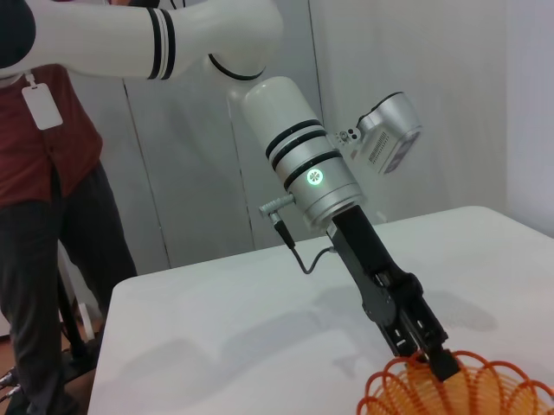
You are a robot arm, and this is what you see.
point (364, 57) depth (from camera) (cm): 143.1
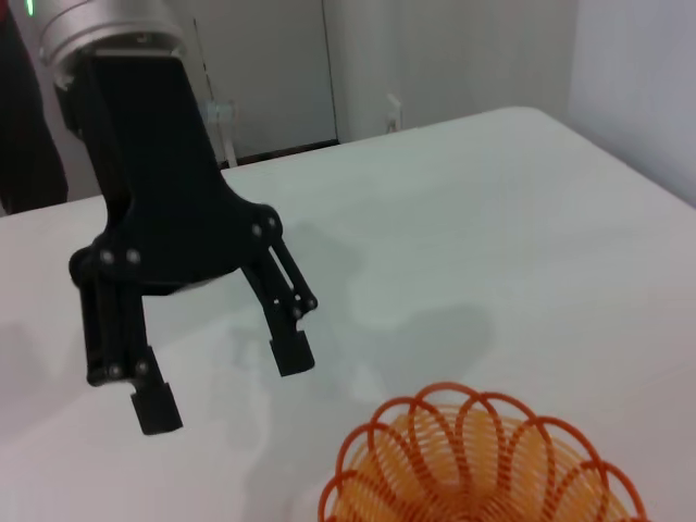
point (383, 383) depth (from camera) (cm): 43.4
